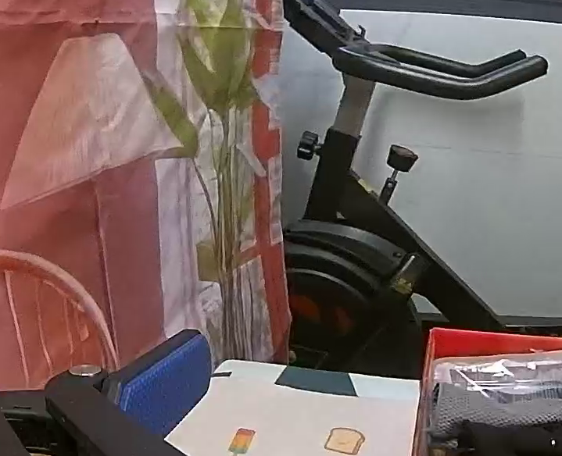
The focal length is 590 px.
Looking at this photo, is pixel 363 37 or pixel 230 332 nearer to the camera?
pixel 230 332

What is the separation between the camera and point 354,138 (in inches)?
41.04

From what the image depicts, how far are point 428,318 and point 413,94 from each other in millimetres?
499

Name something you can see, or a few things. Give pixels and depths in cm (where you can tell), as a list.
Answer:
- exercise bike (410, 247): 107.7 cm
- tabletop (291, 422): 66.7 cm
- crinkled clear plastic packet (515, 367)

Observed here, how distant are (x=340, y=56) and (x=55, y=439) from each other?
2.628 feet

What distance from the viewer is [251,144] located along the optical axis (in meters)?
0.843

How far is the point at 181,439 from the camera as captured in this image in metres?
0.632

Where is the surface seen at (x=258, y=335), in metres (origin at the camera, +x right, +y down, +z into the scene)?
(-0.038, 0.167, 0.908)

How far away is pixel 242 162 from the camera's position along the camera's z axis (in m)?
0.813

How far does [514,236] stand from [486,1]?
0.569 metres

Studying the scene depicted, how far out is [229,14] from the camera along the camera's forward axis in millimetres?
707

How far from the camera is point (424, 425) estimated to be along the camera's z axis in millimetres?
484

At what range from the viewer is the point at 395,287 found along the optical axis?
106.6 cm

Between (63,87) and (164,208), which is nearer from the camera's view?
(63,87)

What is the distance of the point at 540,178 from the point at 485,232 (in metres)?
0.180

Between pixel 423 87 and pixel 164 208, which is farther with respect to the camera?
pixel 423 87

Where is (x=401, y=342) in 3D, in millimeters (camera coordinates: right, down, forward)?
(231, 226, 1116)

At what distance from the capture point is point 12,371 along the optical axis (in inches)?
15.69
